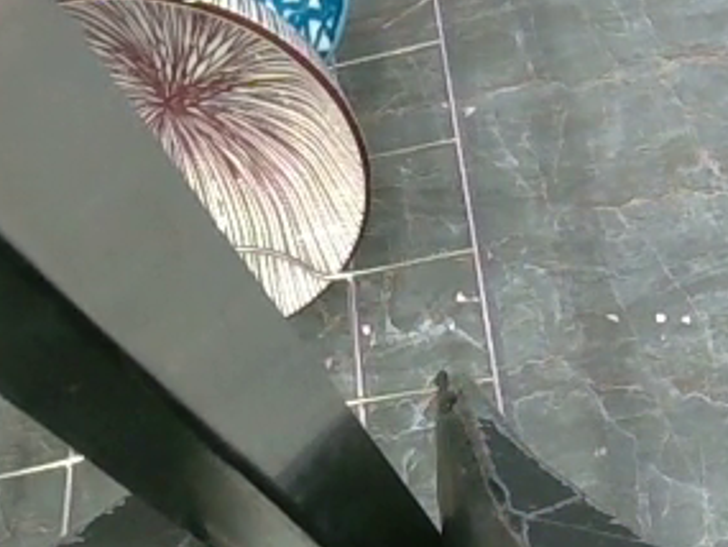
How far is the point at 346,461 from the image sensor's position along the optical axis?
0.096 m

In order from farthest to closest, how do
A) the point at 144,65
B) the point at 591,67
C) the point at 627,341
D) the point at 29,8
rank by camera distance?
the point at 591,67 > the point at 627,341 > the point at 144,65 > the point at 29,8

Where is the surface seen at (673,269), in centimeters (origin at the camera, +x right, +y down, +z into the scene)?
(9.3, -0.1, 29.9)

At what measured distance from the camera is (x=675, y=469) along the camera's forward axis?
0.268 meters

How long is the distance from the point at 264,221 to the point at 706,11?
0.566 ft

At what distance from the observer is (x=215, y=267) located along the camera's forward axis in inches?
3.06

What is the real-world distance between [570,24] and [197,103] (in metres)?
0.149

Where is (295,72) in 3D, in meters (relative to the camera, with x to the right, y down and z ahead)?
(-0.018, -0.052, 0.260)

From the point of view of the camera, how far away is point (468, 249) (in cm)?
32.1

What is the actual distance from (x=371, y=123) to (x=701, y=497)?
171mm

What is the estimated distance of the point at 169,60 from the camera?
0.268 metres

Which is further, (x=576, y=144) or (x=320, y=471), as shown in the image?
(x=576, y=144)

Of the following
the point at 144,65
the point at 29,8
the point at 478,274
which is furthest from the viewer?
the point at 478,274

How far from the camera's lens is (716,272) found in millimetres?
294

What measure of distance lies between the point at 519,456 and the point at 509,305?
0.200 m

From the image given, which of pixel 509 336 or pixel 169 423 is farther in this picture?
pixel 509 336

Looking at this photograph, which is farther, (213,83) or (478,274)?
(478,274)

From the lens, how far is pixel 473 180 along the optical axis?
334mm

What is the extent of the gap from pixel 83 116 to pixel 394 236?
267 millimetres

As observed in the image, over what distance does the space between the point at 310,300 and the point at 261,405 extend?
230mm

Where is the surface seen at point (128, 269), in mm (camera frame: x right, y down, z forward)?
(-16, 0, 69)

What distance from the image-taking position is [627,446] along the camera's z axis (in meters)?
0.275

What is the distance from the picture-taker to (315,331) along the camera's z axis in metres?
0.321
